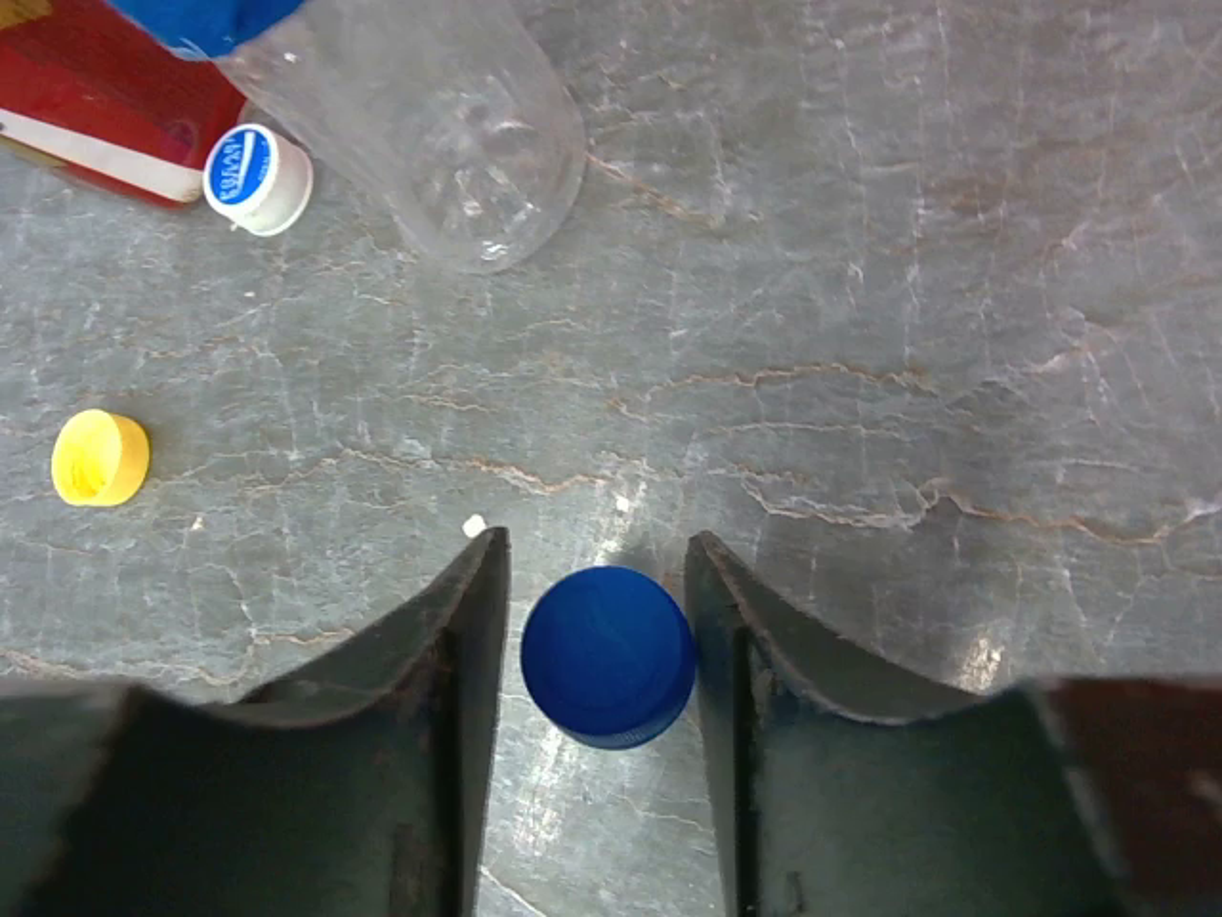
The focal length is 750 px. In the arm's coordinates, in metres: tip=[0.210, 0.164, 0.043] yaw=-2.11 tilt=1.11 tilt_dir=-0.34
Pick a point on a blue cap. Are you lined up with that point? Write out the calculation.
Blue cap: pixel (608, 650)
Spot straight below the gripper: (647, 557)
Error right in the image: about 0.006 m (measured in the arm's xy plane; from this camera angle, the point appears left of the landing spot)
Error up in the image: about -0.020 m
Image right, in the arm's axes = (cos(yaw), sin(yaw)) = (cos(-2.11), sin(-2.11)) = (-0.513, -0.858)
Image up, in the arm's axes = (-sin(yaw), cos(yaw)) = (0.858, -0.513)
Move = error right * image right + error up * image up = 0.006 * (-0.513, -0.858) + (-0.020) * (0.858, -0.513) = (-0.020, 0.005) m
Target = tip + move = (0.210, 0.164) + (-0.020, 0.005) = (0.190, 0.169) m
Length of the move = sqrt((-0.020)^2 + 0.005^2) = 0.021 m
Lined up (within 0.02 m)? 0.021 >= 0.02, so no
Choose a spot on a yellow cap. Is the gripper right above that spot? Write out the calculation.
Yellow cap: pixel (100, 459)
Spot straight below the gripper: (647, 557)
Error right in the image: about -0.181 m
Error up in the image: about 0.036 m
Image right, in the arm's axes = (cos(yaw), sin(yaw)) = (cos(-2.11), sin(-2.11)) = (-0.513, -0.858)
Image up, in the arm's axes = (-sin(yaw), cos(yaw)) = (0.858, -0.513)
Move = error right * image right + error up * image up = -0.181 * (-0.513, -0.858) + 0.036 * (0.858, -0.513) = (0.124, 0.137) m
Target = tip + move = (0.210, 0.164) + (0.124, 0.137) = (0.334, 0.301) m
Length of the move = sqrt(0.124^2 + 0.137^2) = 0.185 m
Lined up (within 0.02 m)? 0.185 >= 0.02, so no
